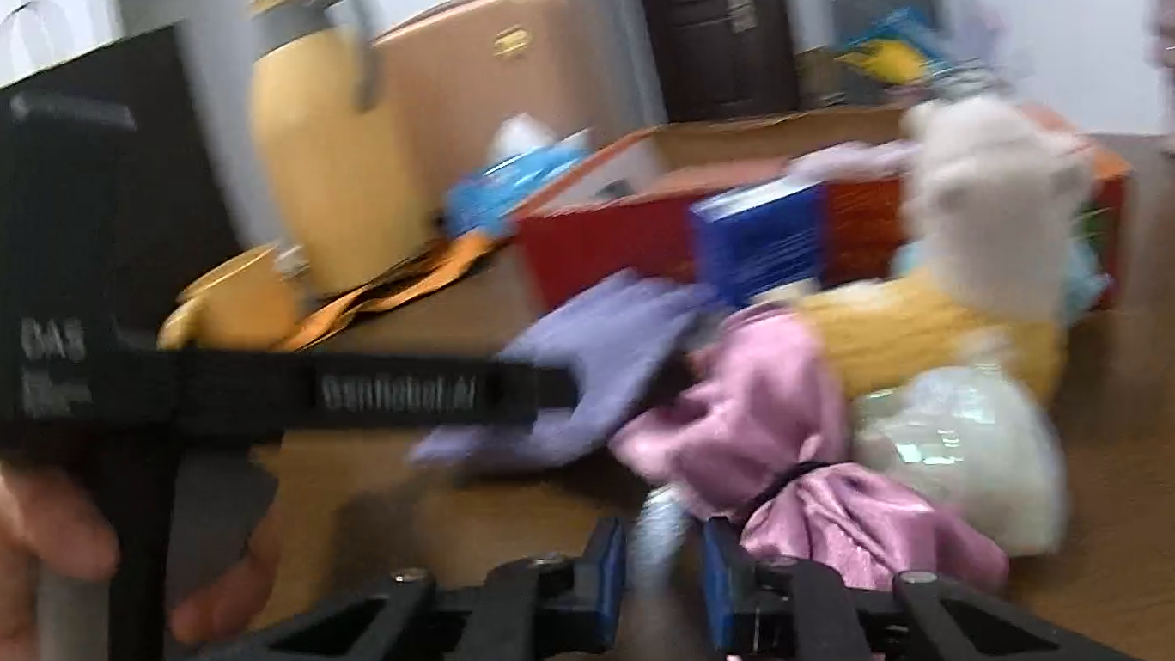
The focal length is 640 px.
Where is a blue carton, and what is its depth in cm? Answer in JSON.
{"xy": [757, 240], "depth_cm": 26.8}
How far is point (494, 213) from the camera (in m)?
0.542
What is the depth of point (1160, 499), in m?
0.167
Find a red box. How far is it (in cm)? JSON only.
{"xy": [600, 220], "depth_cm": 32.9}
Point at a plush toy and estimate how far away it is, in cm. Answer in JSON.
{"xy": [1001, 189], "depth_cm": 16.2}
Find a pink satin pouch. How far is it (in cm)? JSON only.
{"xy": [767, 407], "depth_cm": 15.9}
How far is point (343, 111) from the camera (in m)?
0.489
